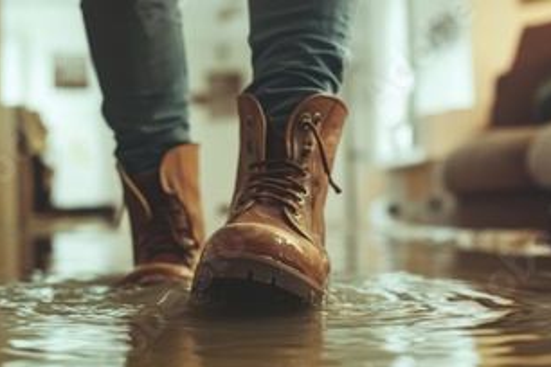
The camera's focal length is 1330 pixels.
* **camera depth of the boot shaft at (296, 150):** 120.7 centimetres
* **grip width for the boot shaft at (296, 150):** 10.9 centimetres
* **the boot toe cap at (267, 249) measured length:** 10.3 centimetres
